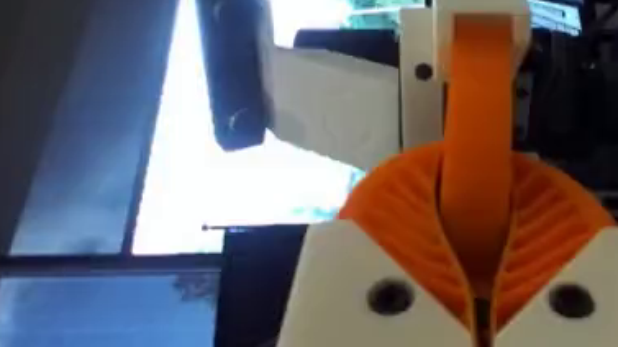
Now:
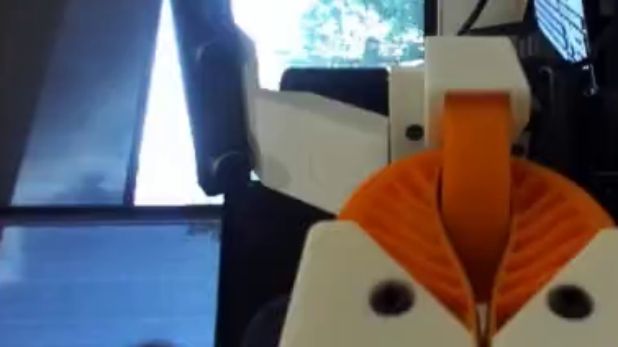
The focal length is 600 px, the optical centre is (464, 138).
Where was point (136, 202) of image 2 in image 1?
[134, 251]
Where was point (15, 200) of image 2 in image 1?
[13, 250]
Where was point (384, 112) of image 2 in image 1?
[395, 63]
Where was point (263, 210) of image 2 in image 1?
[263, 252]
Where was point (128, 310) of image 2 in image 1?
out of view
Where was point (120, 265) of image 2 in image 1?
[115, 316]
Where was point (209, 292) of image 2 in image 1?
[205, 342]
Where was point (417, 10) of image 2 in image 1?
hidden
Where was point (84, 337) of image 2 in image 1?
out of view
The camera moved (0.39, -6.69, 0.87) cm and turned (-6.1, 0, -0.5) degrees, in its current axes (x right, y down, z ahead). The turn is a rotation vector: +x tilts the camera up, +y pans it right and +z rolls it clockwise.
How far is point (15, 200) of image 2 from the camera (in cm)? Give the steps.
In image 1: (13, 250)
Lens distortion: small
Corrected for the turn = (13, 250) rotated by (6.1, 0, 0.5) degrees = (18, 181)
Disparity in y = 181 - 200 = -19 px
Pixels from centre = 181 - 138 = 43 px
Depth = (focal length * move down - pixels from centre * move ahead) / disparity = (600 * (-6.69) - 43 * 0.87) / (-19) = (-4014 - 37.41) / (-19) = -4051.41 / (-19) = 213.2 cm
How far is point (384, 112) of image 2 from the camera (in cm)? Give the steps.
In image 1: (395, 63)
Lens distortion: small
Corrected for the turn = (395, 63) rotated by (6.1, 0, 0.5) degrees = (395, -4)
Disparity in y = -4 - 112 = -116 px
Pixels from centre = -4 - 138 = -142 px
Depth = (focal length * move down - pixels from centre * move ahead) / disparity = (600 * (-6.69) - (-142) * 0.87) / (-116) = (-4014 - (-123.54)) / (-116) = -3890.46 / (-116) = 33.5 cm
